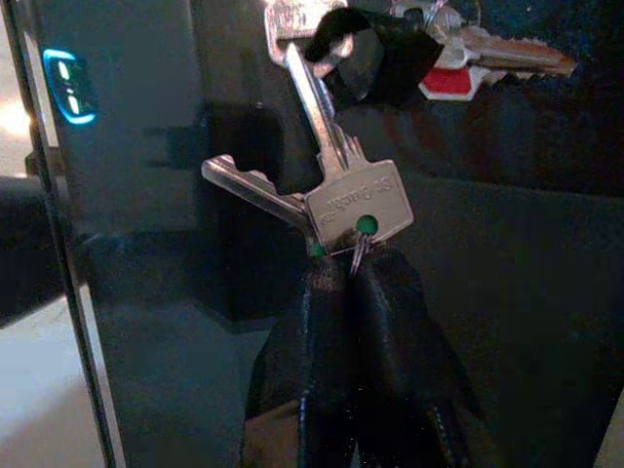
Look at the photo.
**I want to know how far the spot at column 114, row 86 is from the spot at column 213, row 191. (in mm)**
roughly 32mm

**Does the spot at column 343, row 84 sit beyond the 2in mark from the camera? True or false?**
true

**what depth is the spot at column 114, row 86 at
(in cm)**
roughly 9.0cm

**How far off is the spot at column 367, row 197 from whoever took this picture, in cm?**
roughly 10.2cm

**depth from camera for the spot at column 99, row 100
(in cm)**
roughly 9.0cm

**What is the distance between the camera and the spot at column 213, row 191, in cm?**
roughly 9.8cm

